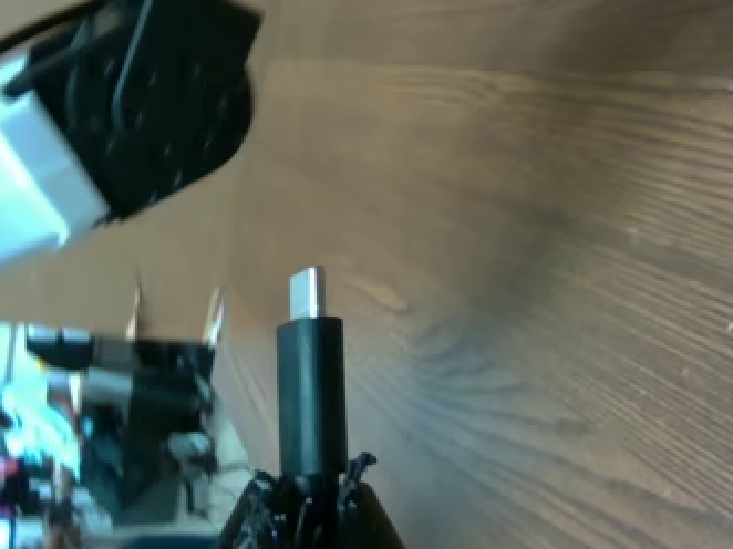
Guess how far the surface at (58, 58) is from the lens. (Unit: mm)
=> About 218 mm.
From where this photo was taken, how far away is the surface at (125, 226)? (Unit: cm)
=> About 86.8 cm.
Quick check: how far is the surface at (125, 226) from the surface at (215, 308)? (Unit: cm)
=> About 16.0 cm.
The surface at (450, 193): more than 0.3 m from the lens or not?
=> Yes.
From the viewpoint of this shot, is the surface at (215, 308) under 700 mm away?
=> No.
